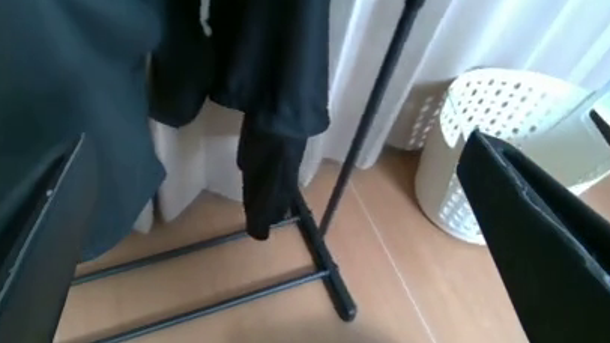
depth to pixel (x=188, y=235)	4.1 feet
straight-line distance pixel (x=445, y=124) to pixel (x=296, y=224)	1.5 feet
true distance pixel (x=415, y=151) to pixel (x=522, y=54)	1.3 feet
depth to pixel (x=415, y=151)	5.1 feet
measured depth of pixel (x=522, y=54)	4.2 feet
pixel (x=187, y=145) vs pixel (x=296, y=224) farther	pixel (x=296, y=224)
